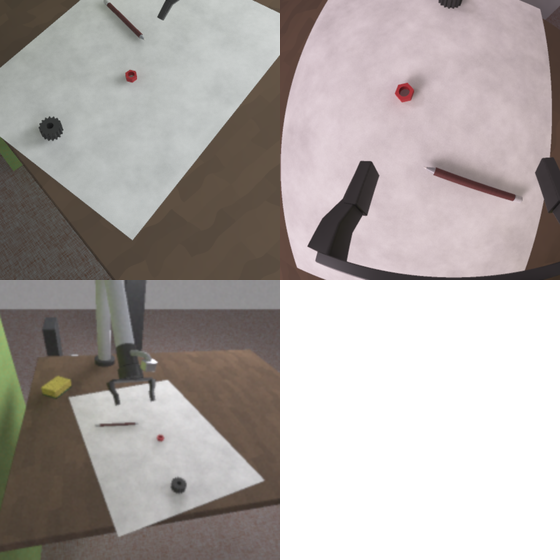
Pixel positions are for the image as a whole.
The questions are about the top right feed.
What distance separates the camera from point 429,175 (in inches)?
7.75

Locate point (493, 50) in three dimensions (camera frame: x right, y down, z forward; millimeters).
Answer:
(96, -125, 200)

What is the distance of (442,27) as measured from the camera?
20.3 cm

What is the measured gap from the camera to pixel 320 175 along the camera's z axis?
20.0cm

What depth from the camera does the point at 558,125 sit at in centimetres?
19.4

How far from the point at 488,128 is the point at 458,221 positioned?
121mm

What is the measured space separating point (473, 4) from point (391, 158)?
0.846 feet

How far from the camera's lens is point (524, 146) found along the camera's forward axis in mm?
195

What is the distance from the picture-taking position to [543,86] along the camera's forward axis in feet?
0.645

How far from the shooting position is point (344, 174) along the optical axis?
0.199 metres

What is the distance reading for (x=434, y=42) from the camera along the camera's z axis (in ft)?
0.664

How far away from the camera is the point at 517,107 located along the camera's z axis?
197mm

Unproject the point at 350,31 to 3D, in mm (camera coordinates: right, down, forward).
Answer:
(-108, -155, 206)

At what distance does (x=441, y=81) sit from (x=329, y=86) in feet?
0.483

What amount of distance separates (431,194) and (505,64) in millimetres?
196

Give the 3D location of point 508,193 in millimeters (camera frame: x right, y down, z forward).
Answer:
(107, 67, 186)

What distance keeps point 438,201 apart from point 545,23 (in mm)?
349
